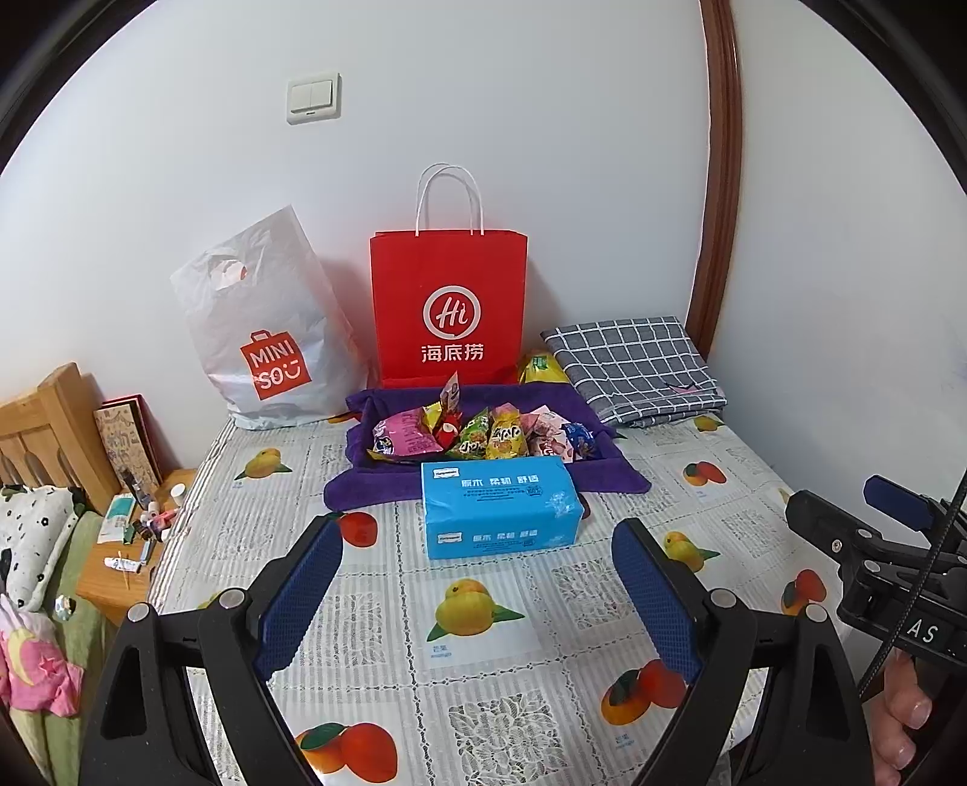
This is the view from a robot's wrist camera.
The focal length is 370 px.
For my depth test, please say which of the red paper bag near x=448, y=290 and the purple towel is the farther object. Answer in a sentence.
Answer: The farther one is the red paper bag.
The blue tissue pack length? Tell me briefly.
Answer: Roughly 14.8 cm.
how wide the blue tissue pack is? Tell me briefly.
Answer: Around 9.8 cm, I'd say.
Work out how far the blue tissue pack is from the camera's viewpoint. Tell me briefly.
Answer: Around 33.9 cm.
